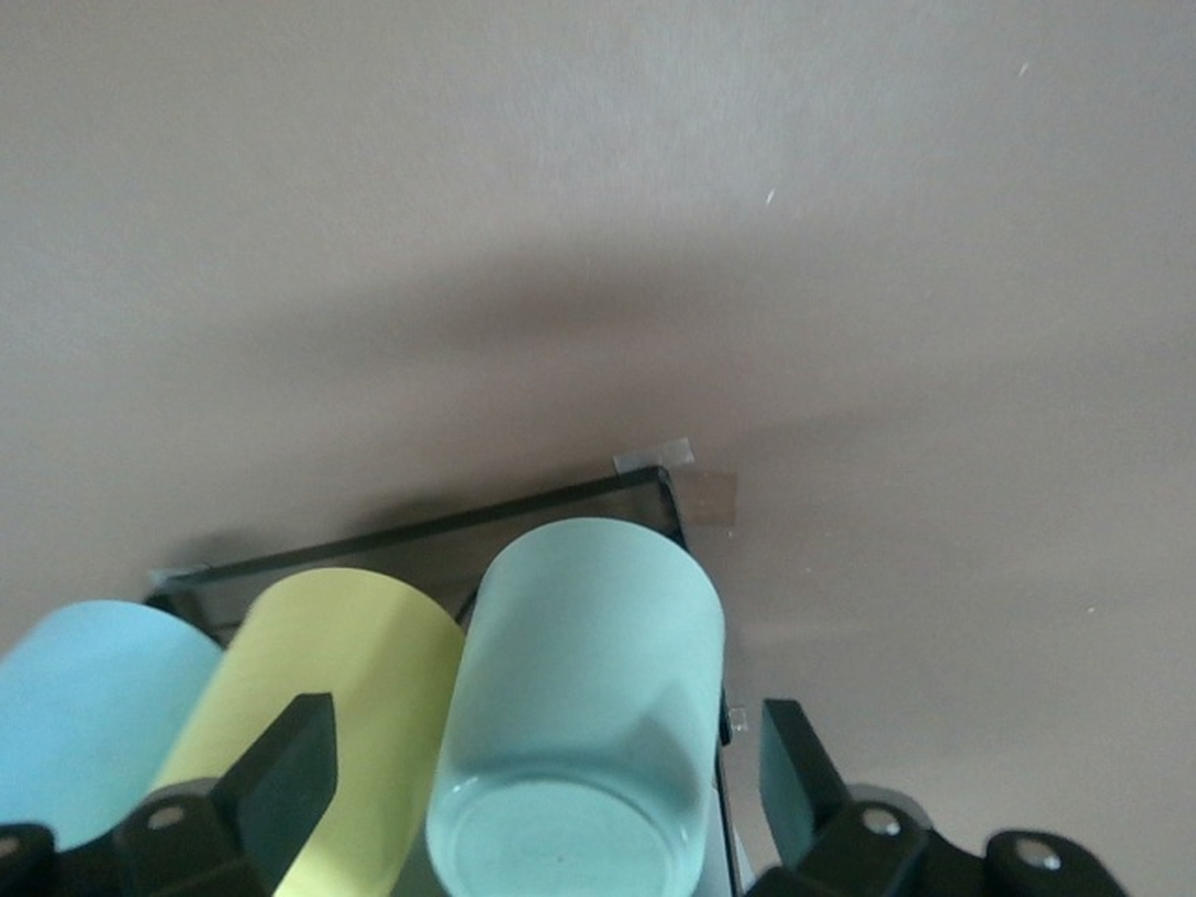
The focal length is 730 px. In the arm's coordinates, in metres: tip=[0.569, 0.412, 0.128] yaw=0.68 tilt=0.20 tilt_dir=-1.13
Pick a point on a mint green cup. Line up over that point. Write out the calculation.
Mint green cup: pixel (574, 770)
Where the gripper would land: (555, 714)
Offset right in the picture ≈ 0.005 m
Offset up in the picture ≈ 0.000 m
Picture right, in the arm's axes = (cos(yaw), sin(yaw)) = (cos(0.68), sin(0.68)) = (0.778, 0.629)
Picture up, in the arm's axes = (-sin(yaw), cos(yaw)) = (-0.629, 0.778)
Move = offset right · picture right + offset up · picture up = 0.005 · (0.778, 0.629) + 0.000 · (-0.629, 0.778) = (0.004, 0.003) m
Target = tip + move = (0.569, 0.412) + (0.004, 0.003) = (0.573, 0.415) m
Distance to move = √(0.004² + 0.003²) = 0.005 m
Lined up before moving (within 0.02 m)? 0.005 < 0.02, so yes
